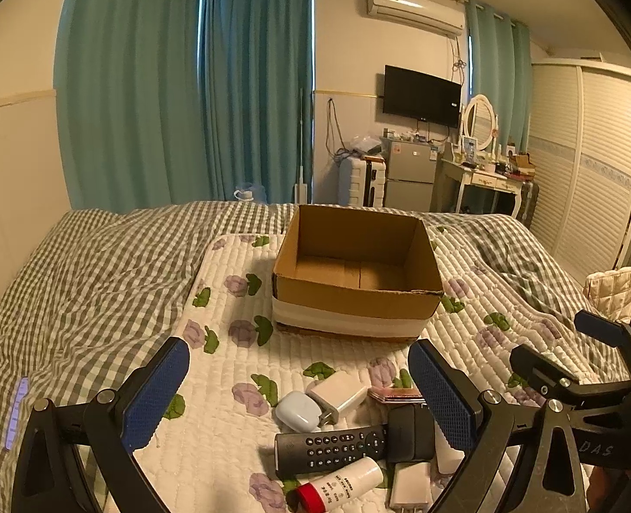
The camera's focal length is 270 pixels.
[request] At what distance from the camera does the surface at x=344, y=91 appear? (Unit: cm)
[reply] 188.9 centimetres
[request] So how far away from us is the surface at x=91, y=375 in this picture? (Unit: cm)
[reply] 16.3 centimetres
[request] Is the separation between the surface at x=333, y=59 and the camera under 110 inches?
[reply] yes
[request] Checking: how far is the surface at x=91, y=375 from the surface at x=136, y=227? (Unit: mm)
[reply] 377 millimetres
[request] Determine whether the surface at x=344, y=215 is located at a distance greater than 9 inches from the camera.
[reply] yes
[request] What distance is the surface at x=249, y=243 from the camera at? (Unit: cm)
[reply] 52.8 centimetres
